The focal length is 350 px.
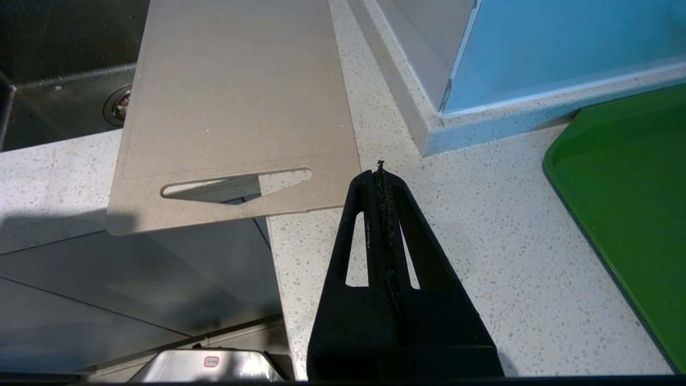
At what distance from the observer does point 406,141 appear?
1.258 feet

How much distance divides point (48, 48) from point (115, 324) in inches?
21.19

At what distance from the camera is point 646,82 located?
0.356 metres

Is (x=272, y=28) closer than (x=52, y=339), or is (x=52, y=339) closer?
(x=272, y=28)

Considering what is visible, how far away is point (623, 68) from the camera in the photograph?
0.340 meters

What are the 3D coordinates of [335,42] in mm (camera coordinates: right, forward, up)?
(-13, 461, 204)

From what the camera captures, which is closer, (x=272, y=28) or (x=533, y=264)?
(x=533, y=264)

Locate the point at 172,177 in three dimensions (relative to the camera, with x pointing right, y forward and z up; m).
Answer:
(-0.181, 0.358, 0.019)

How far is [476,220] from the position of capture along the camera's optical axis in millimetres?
332

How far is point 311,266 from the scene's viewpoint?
302 millimetres

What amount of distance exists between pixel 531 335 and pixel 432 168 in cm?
17.7

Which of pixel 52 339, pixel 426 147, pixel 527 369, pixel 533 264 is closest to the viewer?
pixel 527 369

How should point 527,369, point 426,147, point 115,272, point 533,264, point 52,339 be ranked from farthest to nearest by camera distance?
point 52,339
point 115,272
point 426,147
point 533,264
point 527,369

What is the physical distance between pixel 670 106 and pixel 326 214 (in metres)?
0.379

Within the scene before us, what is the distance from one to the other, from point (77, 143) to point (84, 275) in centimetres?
17.6

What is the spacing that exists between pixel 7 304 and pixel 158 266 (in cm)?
21.2

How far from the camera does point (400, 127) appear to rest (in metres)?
0.393

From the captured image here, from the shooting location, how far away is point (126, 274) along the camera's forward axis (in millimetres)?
464

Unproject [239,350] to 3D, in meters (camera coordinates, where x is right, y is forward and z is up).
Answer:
(-0.259, 0.835, -0.380)

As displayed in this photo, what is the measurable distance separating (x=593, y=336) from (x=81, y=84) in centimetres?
92.9

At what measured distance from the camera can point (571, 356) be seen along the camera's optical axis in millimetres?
270

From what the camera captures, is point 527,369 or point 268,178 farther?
point 268,178

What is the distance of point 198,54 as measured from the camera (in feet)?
1.445
